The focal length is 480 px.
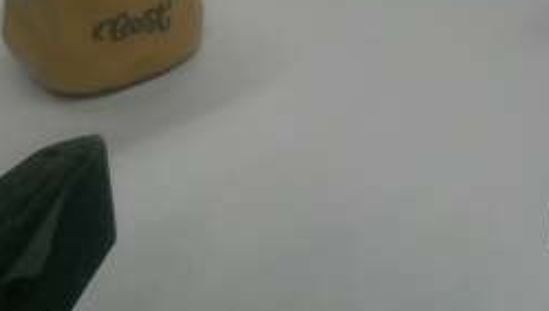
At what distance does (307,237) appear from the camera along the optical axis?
0.165 metres

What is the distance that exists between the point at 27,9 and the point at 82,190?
5.08 inches

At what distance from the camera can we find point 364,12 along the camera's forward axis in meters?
0.269

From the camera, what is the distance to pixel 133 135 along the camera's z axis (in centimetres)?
19.1

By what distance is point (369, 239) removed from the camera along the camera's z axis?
166 mm

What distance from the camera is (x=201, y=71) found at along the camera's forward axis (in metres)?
0.221

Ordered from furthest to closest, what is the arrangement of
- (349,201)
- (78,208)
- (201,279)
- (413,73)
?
(413,73) → (349,201) → (201,279) → (78,208)

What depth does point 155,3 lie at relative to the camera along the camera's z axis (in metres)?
0.188

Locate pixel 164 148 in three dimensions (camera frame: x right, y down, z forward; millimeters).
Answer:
(-43, -3, 188)

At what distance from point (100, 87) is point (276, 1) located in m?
0.118

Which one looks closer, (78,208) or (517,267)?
(78,208)

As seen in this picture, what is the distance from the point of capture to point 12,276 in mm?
65

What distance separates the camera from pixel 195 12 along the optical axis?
0.212 meters

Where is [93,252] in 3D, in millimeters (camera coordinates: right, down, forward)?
(-31, 17, 85)

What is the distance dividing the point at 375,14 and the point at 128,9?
14.4 centimetres

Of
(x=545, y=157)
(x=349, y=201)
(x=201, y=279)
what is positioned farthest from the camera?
(x=545, y=157)

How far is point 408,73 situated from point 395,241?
0.099m

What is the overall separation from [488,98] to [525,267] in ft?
0.297

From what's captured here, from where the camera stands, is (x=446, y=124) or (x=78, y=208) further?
(x=446, y=124)

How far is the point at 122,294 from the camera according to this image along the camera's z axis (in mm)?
147

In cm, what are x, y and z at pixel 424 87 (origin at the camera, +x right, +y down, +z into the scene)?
(7.2, -3.3, 22.5)

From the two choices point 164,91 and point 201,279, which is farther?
point 164,91

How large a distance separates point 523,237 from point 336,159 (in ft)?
0.240
